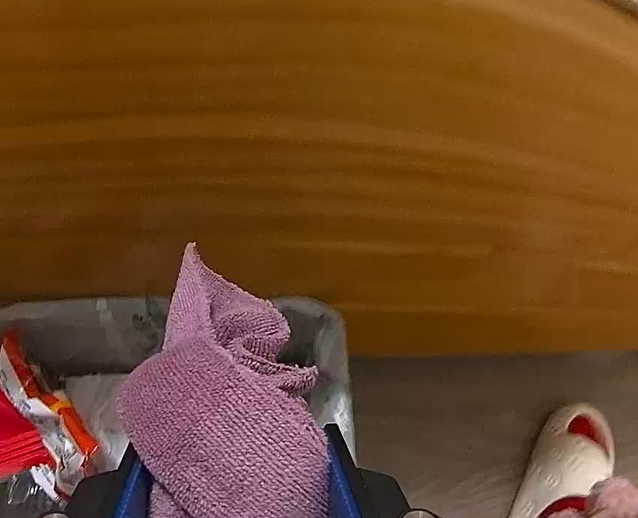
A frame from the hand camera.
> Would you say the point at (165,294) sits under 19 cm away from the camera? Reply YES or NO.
NO
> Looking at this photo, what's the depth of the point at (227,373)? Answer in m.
0.098 m
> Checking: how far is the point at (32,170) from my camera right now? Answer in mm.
170 mm
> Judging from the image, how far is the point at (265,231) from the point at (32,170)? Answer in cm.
11.6 cm
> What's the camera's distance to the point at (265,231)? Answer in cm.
23.1 cm
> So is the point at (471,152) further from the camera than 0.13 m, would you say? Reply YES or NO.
YES
